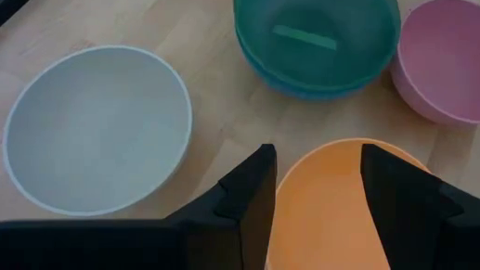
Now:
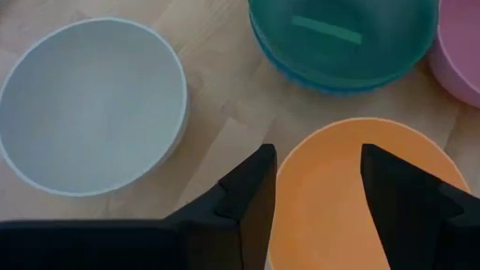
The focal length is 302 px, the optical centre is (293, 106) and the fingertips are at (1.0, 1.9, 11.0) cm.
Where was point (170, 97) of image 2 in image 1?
[171, 120]
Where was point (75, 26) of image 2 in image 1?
[83, 53]
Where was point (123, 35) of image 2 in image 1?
[129, 62]
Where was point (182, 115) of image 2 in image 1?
[188, 136]
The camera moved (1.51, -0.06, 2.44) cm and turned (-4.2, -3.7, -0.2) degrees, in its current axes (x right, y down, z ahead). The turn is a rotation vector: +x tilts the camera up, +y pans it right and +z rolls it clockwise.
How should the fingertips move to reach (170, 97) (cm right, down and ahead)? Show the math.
Same point in image 1: (171, 120)
Lens distortion: small
With the camera's turn undone = (171, 120) rotated by (4.2, 3.7, 0.2) degrees = (193, 97)
Disparity in x = 193 − 170 = 23 px
Pixels from centre = 193 − 293 = -100 px
Depth = (focal length × move right − pixels from centre × move ahead) ÷ disparity = (302 × 1.51 − (-100) × 2.44) ÷ 23 = (456.02 − (-244)) ÷ 23 = 700.02 ÷ 23 = 30.4 cm
Right of the camera ≈ -12.5 cm
Down from the camera ≈ -0.8 cm
From the fingertips = (right, down, depth) − fingertips = (-12.5, -0.8, 30.4) − (1.0, 1.9, 11.0) = (-13.5, -2.7, 19.4) cm
Between the fingers? no
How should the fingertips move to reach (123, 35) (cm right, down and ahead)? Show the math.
Same point in image 1: (129, 62)
Lens distortion: small
With the camera's turn undone = (129, 62) rotated by (4.2, 3.7, 0.2) degrees = (152, 40)
Disparity in x = 152 − 123 = 29 px
Pixels from centre = 152 − 293 = -141 px
Depth = (focal length × move right − pixels from centre × move ahead) ÷ disparity = (302 × 1.51 − (-141) × 2.44) ÷ 29 = (456.02 − (-344.04)) ÷ 29 = 800.06 ÷ 29 = 27.6 cm
Right of the camera ≈ -15.7 cm
Down from the camera ≈ -6.5 cm
From the fingertips = (right, down, depth) − fingertips = (-15.7, -6.5, 27.6) − (1.0, 1.9, 11.0) = (-16.7, -8.4, 16.6) cm
Between the fingers? no
